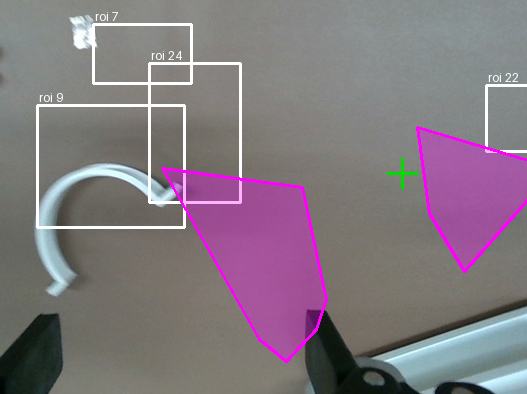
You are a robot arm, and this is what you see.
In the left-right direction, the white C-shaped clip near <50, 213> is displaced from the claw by 17.2 centimeters left.
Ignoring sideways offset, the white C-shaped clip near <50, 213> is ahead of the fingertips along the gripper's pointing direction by 30.2 centimeters.
